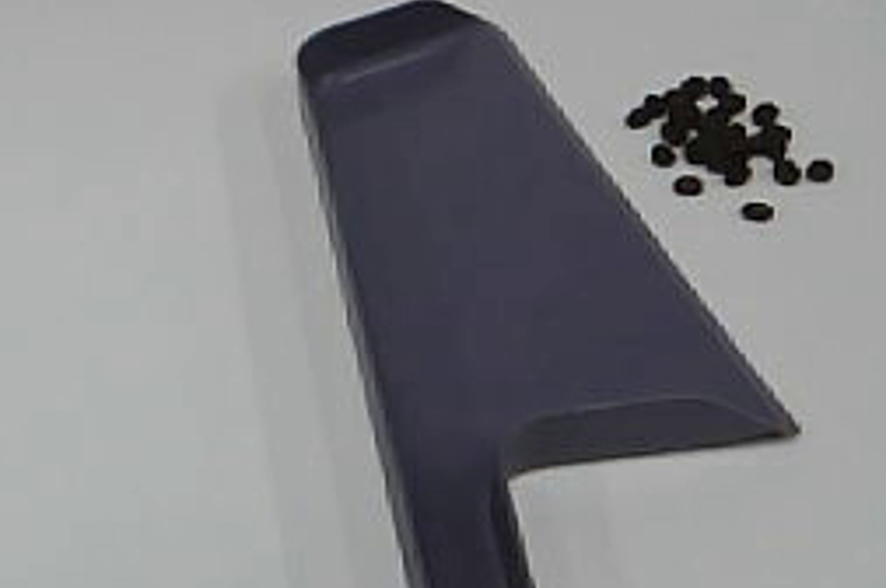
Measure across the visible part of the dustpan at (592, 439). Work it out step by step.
True span: about 11.4 cm
Edge pixels: (388, 485), (774, 399)
Apparent span = sqrt((774 - 388)^2 + (485 - 399)^2) = 395 px
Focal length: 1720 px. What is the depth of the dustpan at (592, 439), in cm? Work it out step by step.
Distance from the camera = focal length * true span / apparent span = 1720 * 11.4 / 395 = 49.6 cm
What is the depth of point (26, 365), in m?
0.519
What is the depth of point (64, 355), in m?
0.521
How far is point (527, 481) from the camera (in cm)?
47.7
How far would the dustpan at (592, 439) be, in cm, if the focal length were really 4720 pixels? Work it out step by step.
Distance from the camera = focal length * true span / apparent span = 4720 * 11.4 / 395 = 136.2 cm
